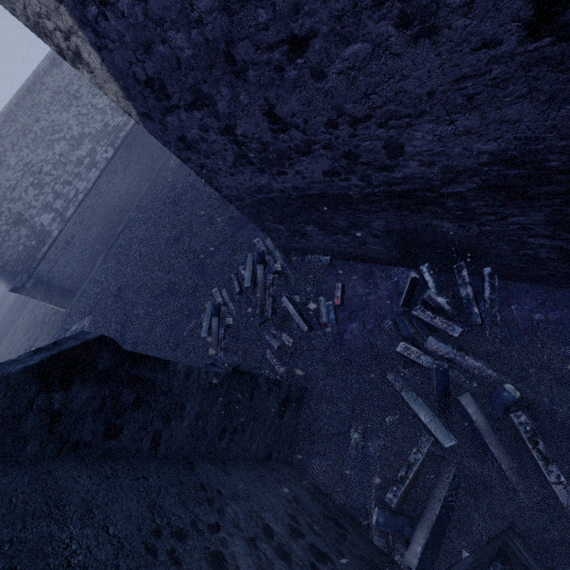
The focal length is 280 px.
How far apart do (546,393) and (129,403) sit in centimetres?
492

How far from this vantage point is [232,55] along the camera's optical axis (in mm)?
2832

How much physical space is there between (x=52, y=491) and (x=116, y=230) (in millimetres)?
23286

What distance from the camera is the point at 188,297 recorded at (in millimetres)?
9867

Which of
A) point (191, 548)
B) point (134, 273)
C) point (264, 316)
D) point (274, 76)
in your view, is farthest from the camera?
point (134, 273)

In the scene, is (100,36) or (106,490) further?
(100,36)

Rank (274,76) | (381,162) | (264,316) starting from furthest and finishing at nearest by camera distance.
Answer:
(264,316), (381,162), (274,76)

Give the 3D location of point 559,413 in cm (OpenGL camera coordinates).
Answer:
(319, -149, -330)

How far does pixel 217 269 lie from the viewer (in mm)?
9547

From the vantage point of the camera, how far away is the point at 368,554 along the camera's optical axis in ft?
11.4

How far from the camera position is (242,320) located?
7340 millimetres

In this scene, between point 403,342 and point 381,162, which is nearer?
point 381,162

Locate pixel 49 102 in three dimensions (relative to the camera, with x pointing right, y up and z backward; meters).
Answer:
(-17.63, 13.63, -21.33)

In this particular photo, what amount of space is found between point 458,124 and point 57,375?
4190 mm

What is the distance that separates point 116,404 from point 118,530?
3.64ft

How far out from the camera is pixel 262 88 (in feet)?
9.96

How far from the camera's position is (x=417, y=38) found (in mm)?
2023

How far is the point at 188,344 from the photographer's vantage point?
330 inches

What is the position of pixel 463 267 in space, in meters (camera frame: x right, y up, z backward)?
(3.03, 0.29, -4.84)

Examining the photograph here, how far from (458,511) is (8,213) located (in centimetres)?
2764

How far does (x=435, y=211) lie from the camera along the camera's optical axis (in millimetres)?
3699

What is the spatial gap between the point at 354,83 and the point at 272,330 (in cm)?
485
